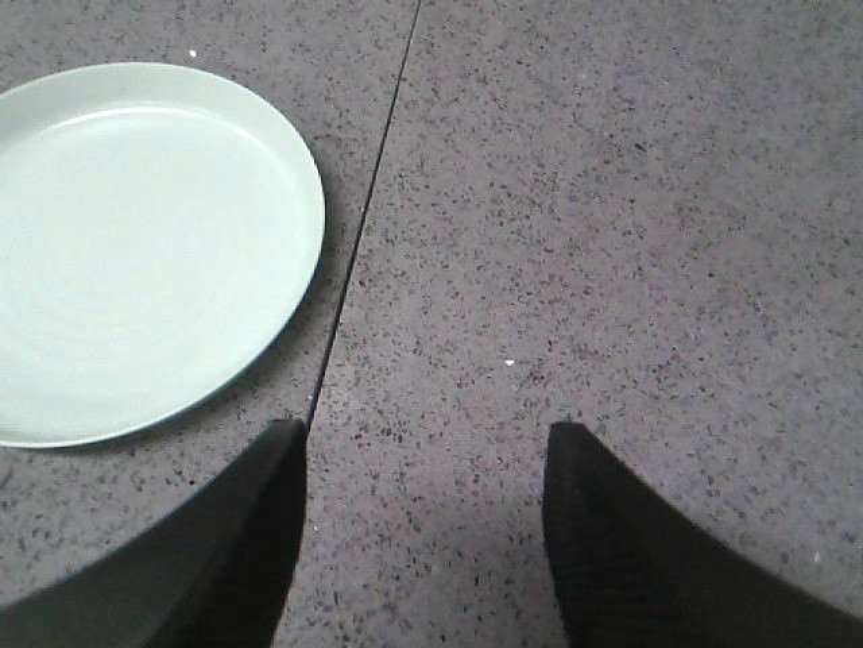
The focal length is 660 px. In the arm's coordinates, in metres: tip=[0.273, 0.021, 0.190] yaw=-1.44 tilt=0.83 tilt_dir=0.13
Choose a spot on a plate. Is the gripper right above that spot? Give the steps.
Plate: pixel (163, 196)
Where the gripper would land: (418, 548)
Offset right in the picture ≈ -0.117 m
Offset up in the picture ≈ 0.152 m
Picture right, in the arm's axes = (cos(yaw), sin(yaw)) = (cos(-1.44), sin(-1.44)) = (0.130, -0.991)
Picture up, in the arm's axes = (-sin(yaw), cos(yaw)) = (0.991, 0.130)
Move = offset right · picture right + offset up · picture up = -0.117 · (0.130, -0.991) + 0.152 · (0.991, 0.130) = (0.135, 0.136) m
Goal = tip + move = (0.273, 0.021) + (0.135, 0.136) = (0.408, 0.157) m
Length of the move = √(0.135² + 0.136²) = 0.192 m
Lined up (within 0.02 m)? 0.192 ≥ 0.02, so no
